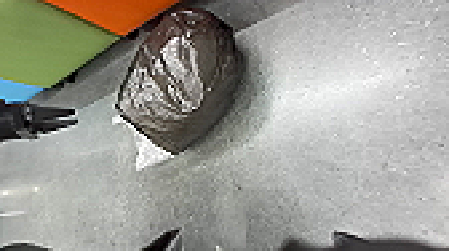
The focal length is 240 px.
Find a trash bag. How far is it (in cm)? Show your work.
Location: (180, 84)
Edge pixels: (142, 133), (224, 24)
Span in the image = sqrt((224 - 142)**2 + (133 - 24)**2) = 136 px
Actual span ~ 31.4 cm
Distance = focal length * actual span / span in the image = 240 * 31.4 / 136 = 55.4 cm
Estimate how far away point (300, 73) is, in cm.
58.4
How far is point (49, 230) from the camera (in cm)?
118.5
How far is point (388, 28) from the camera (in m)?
0.495
